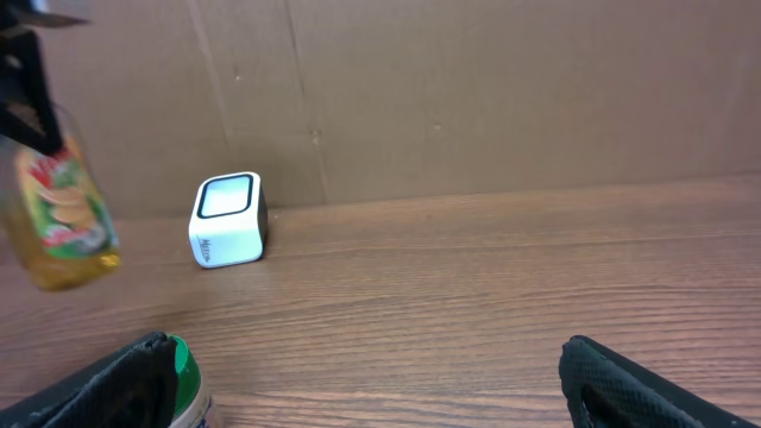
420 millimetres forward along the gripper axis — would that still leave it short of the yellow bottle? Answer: No
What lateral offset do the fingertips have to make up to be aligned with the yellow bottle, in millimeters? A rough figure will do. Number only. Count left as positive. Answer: 232
